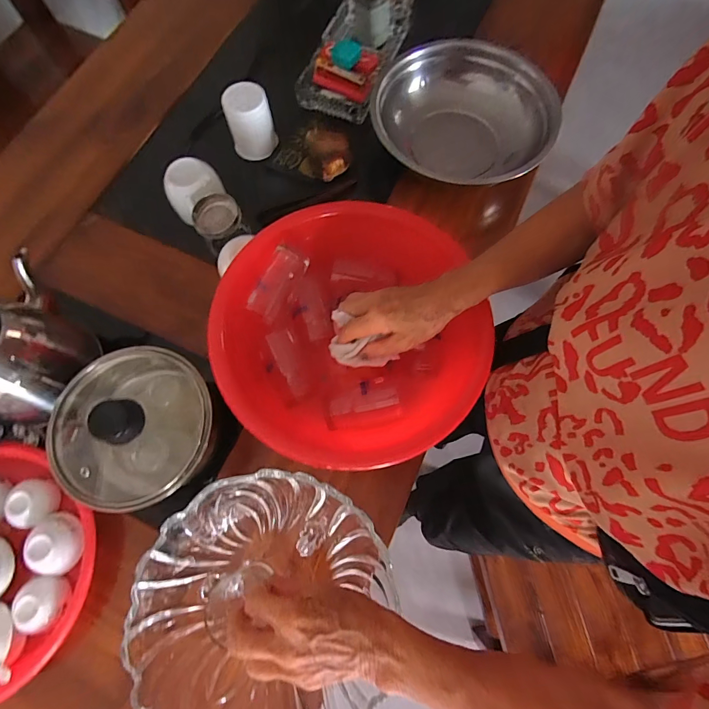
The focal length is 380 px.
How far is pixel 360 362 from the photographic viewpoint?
1.386ft

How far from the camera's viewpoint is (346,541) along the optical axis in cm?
39.4

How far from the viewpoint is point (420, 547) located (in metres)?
1.167

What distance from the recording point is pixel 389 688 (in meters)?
0.279

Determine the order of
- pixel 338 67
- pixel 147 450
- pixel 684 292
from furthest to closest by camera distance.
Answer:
1. pixel 338 67
2. pixel 147 450
3. pixel 684 292

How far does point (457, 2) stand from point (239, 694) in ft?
4.013

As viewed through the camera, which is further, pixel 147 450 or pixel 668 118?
pixel 147 450

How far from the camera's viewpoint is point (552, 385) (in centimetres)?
34.8

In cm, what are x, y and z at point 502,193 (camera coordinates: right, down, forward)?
(23.0, -25.0, 59.3)

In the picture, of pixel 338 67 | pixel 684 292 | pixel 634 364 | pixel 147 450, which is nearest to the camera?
pixel 684 292

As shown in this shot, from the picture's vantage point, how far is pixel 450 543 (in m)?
0.647

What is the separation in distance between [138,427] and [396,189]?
18.82 inches

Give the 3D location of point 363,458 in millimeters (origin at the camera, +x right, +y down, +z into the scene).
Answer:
(9, 104, 380)

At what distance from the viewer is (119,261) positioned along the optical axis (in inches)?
20.86

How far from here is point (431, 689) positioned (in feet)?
0.866

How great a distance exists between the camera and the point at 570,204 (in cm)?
36.3

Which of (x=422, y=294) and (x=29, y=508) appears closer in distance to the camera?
(x=422, y=294)

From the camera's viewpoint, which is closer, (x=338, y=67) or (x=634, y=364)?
(x=634, y=364)

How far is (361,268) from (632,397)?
319 millimetres

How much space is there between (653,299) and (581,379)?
91 mm

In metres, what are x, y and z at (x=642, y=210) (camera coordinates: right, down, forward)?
(0.201, -0.101, 0.266)

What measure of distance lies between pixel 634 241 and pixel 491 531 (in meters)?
0.437

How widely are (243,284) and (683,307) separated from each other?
0.391m
